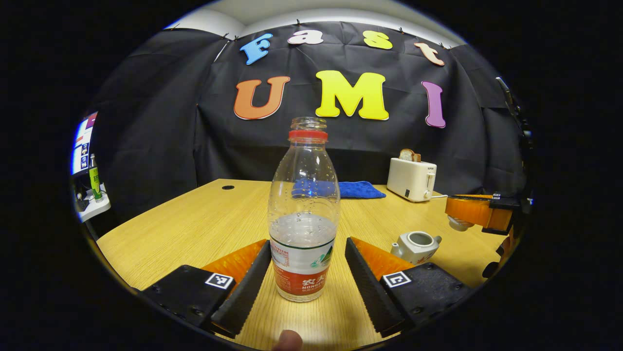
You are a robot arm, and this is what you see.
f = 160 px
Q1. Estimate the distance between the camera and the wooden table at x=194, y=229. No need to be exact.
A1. ~0.25 m

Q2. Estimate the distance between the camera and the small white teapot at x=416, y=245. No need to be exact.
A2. ~0.15 m

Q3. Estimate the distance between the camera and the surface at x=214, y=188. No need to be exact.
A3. ~0.55 m

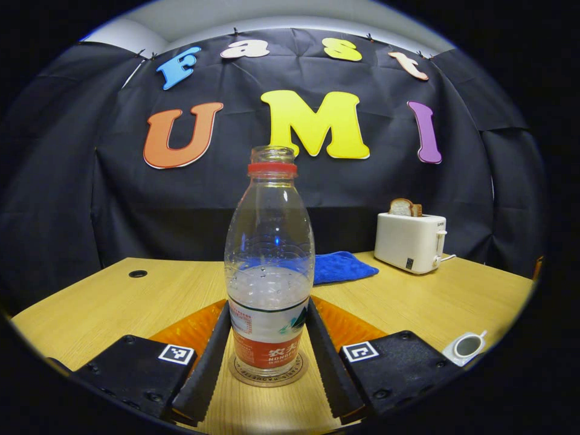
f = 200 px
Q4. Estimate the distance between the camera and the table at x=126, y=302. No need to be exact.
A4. ~0.23 m

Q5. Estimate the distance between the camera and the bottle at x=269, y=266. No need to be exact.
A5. ~0.10 m

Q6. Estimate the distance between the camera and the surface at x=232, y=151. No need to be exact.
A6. ~0.52 m

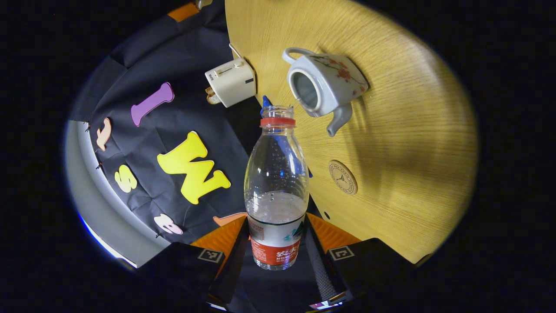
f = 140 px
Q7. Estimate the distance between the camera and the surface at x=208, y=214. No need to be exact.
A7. ~0.67 m

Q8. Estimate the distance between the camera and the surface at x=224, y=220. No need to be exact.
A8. ~0.69 m

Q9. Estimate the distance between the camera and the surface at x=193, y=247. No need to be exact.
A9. ~0.06 m

